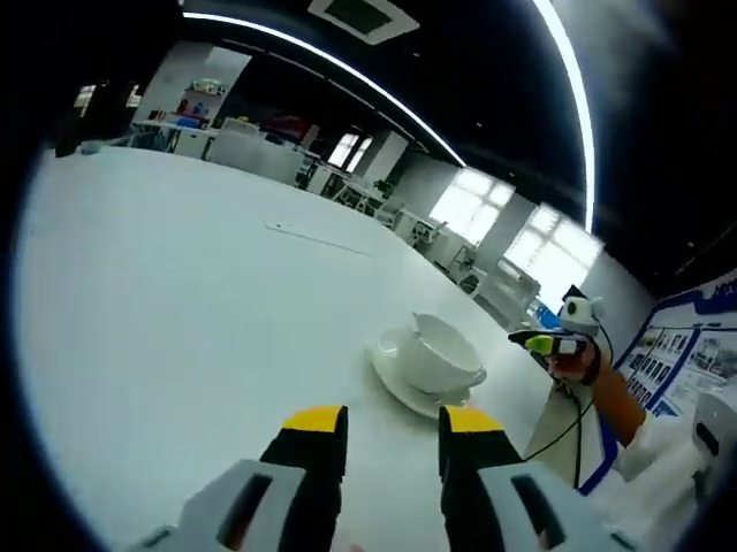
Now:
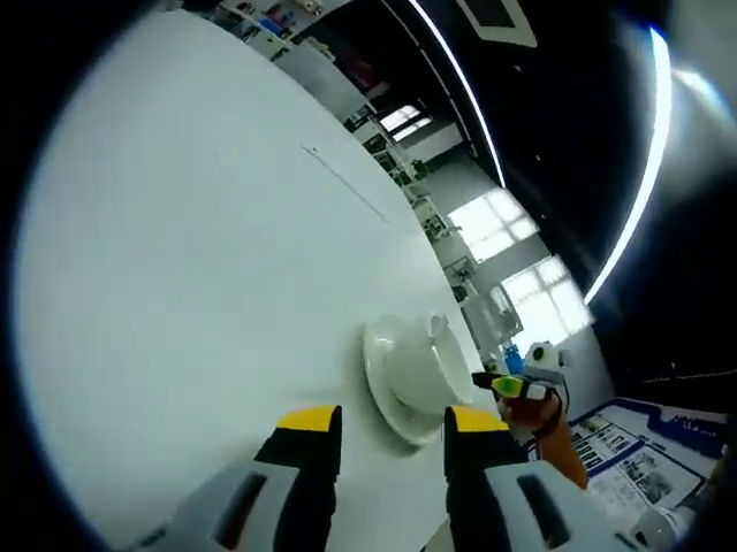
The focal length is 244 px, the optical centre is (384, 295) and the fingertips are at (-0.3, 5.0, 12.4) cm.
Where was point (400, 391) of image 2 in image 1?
[420, 384]
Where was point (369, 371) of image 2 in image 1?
[384, 377]
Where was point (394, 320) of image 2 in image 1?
[392, 332]
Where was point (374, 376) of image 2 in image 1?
[390, 380]
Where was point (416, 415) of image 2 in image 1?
[443, 397]
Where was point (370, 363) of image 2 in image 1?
[382, 373]
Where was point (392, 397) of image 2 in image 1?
[414, 390]
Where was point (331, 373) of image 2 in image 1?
[350, 389]
